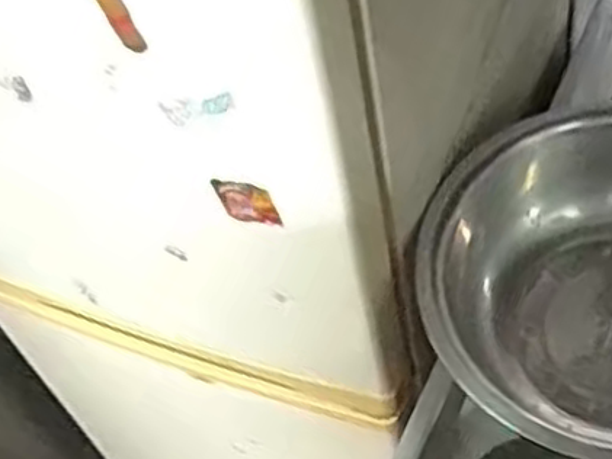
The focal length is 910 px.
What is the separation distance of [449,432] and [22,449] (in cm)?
96.4

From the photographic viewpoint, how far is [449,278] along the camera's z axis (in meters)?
0.74

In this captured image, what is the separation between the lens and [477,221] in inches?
29.06

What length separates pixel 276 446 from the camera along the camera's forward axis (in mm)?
1233

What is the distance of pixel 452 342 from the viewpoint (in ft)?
2.17

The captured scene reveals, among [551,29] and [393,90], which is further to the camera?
[551,29]

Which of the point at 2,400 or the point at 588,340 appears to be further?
the point at 2,400

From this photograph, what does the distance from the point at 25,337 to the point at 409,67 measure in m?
0.65

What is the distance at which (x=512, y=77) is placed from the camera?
34.57 inches

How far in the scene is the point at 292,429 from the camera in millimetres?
1231

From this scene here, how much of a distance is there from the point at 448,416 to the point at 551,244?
0.18 metres

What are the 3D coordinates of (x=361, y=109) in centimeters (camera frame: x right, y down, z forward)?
(3.7, -7.6, 59.0)

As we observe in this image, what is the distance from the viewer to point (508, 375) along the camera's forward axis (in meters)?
0.73

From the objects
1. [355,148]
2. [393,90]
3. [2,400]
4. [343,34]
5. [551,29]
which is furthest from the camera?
[2,400]

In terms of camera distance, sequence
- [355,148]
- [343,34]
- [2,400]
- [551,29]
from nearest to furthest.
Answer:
[343,34] → [355,148] → [551,29] → [2,400]

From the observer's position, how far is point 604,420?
2.303 feet

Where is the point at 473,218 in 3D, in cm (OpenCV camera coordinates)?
(13.7, -0.9, 74.0)

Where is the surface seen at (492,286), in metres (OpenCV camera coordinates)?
(0.159, 0.049, 0.764)

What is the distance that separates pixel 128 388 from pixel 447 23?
673 mm

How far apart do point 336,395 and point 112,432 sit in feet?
1.66

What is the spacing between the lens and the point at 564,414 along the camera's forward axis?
2.337 feet

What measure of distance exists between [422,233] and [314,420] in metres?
0.57

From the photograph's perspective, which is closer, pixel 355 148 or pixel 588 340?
pixel 355 148
